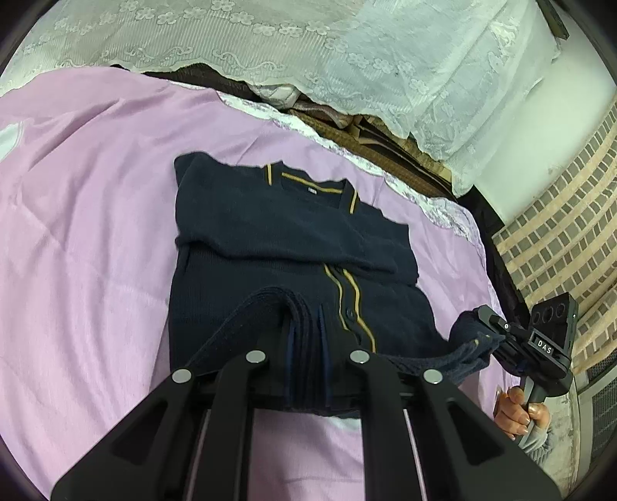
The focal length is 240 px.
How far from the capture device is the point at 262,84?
0.430m

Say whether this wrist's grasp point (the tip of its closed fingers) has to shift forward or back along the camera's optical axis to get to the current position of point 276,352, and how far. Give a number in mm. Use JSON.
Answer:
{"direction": "back", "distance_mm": 51}

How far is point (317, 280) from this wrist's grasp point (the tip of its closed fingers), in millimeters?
97

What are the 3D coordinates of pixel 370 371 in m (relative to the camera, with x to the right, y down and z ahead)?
(0.021, 0.038, 0.067)

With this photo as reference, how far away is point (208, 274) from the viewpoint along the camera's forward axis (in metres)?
0.176

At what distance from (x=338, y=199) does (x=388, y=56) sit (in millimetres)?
389

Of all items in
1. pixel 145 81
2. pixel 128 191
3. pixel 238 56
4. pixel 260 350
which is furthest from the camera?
pixel 238 56

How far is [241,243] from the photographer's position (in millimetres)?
210

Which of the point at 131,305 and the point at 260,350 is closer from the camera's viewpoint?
the point at 260,350

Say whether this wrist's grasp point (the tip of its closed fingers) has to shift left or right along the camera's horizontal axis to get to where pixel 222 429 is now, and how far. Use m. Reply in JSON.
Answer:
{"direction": "left", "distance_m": 0.020}

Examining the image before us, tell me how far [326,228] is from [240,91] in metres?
0.414

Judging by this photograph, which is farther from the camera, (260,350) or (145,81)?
(145,81)

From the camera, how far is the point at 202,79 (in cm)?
39.3

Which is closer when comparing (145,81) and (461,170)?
(145,81)

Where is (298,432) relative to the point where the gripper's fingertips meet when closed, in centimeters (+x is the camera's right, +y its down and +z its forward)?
(-0.5, 10.3, 1.1)

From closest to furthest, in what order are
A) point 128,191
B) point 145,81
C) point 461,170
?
point 128,191, point 145,81, point 461,170

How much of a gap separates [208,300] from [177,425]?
0.128 metres

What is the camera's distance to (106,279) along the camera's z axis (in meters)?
0.134

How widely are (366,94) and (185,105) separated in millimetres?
400

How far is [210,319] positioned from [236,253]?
6.5 cm

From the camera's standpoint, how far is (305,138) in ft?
1.264

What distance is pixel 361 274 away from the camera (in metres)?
0.278

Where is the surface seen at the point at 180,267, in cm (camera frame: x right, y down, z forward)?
(-9.7, 1.2, 16.6)

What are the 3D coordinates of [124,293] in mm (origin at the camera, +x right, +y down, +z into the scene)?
(-136, 31, 138)

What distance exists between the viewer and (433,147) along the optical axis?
57.6 centimetres

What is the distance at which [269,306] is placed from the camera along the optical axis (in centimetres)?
11.3

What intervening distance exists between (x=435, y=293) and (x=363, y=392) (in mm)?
365
